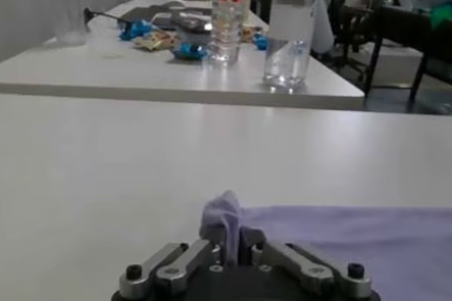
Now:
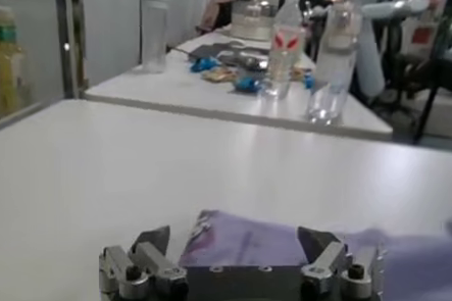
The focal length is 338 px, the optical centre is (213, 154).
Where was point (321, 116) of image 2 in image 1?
[281, 84]
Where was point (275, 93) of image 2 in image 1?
[224, 58]
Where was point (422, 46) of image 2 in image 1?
out of view
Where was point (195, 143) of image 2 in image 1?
[121, 141]
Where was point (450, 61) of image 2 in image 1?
[393, 11]
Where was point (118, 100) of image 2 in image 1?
[19, 86]
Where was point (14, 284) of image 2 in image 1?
out of view
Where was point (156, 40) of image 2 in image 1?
[70, 3]
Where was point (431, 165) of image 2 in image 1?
[420, 136]
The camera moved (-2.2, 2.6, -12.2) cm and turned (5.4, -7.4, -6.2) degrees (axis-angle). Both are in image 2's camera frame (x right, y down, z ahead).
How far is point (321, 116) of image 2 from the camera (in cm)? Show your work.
In image 1: (281, 84)
Lens distortion: small
With the camera's turn undone = (281, 84) rotated by (-5.4, 7.4, 6.2) degrees = (332, 125)
Parallax in x = 332 - 321 = 11 px
Pixels from centre = 332 - 213 = 119 px
Depth = (focal length * move right - pixels from centre * move ahead) / parallax = (338 * (-2.2) - 119 * (-12.2)) / 11 = (-743.6 - (-1451.8)) / 11 = 708.2 / 11 = 64.4 cm
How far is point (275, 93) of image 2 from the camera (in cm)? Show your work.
In image 1: (224, 58)
Lens distortion: small
With the camera's turn undone = (224, 58) rotated by (-5.4, 7.4, 6.2) degrees = (276, 95)
Parallax in y = 95 - 93 = 2 px, too small to triangulate
Depth by eye ~ 76.3 cm
